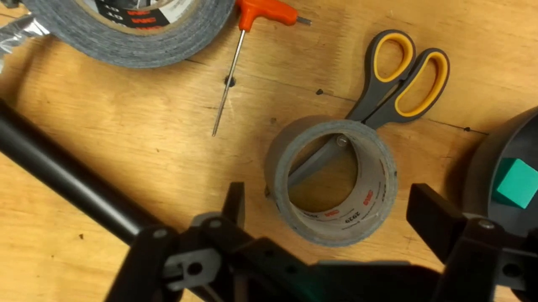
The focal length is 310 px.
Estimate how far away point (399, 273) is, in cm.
9.2
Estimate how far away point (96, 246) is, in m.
0.259
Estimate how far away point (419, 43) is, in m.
0.276
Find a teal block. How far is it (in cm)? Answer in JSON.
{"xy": [516, 176], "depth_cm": 26.8}
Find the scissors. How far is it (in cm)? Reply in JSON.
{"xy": [372, 112], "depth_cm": 27.0}
